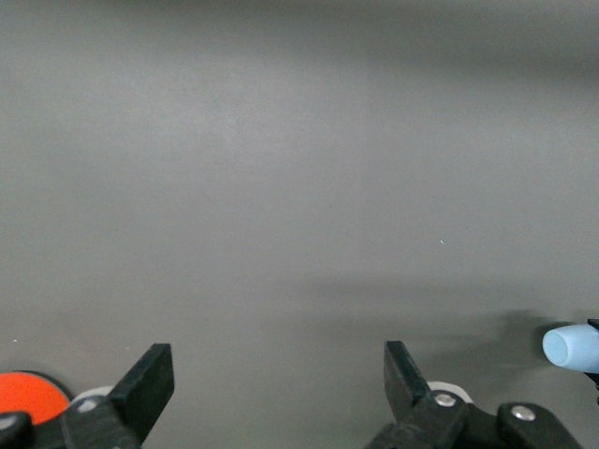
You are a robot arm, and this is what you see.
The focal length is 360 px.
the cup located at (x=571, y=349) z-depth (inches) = 21
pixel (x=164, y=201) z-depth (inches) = 23
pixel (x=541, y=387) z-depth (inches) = 24
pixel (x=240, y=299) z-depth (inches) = 23
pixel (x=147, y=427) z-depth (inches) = 5
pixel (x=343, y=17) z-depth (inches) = 22
